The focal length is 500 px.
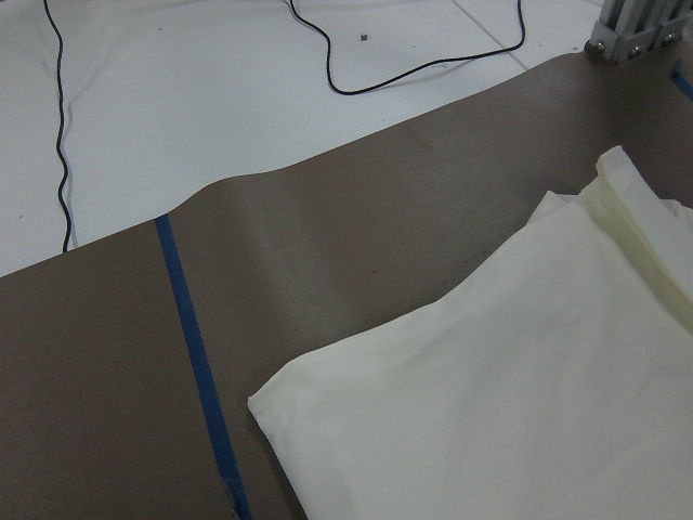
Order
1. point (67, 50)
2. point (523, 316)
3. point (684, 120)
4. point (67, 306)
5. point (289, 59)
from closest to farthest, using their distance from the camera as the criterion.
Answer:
point (523, 316) < point (67, 306) < point (684, 120) < point (289, 59) < point (67, 50)

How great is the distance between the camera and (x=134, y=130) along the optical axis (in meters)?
0.59

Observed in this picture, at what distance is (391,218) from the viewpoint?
34.5 centimetres

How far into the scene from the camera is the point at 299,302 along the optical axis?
31.7cm

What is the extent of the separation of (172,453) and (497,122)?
1.036 feet

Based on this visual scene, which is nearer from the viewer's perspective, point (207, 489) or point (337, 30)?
point (207, 489)

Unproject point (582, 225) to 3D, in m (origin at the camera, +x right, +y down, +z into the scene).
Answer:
(0.149, -0.023, 0.319)

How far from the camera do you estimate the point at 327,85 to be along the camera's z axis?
0.60 metres

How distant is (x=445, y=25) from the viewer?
63.8 cm

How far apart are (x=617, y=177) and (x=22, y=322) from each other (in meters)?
0.40

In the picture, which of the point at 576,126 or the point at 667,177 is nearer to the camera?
the point at 667,177

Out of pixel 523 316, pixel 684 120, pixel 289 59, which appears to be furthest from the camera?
pixel 289 59

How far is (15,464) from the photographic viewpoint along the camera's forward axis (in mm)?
282

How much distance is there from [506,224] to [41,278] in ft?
1.06

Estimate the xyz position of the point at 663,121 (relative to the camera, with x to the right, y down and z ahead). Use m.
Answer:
(0.230, -0.103, 0.365)

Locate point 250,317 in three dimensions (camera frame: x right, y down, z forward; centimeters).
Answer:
(-6.0, 3.4, 31.5)

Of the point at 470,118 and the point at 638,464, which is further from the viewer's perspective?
the point at 470,118

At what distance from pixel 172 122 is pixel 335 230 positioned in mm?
348

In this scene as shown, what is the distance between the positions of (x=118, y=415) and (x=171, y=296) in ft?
0.26

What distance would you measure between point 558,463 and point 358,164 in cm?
23.5

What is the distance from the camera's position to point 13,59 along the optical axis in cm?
70.8

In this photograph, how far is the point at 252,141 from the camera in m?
0.56

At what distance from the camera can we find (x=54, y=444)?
286 mm
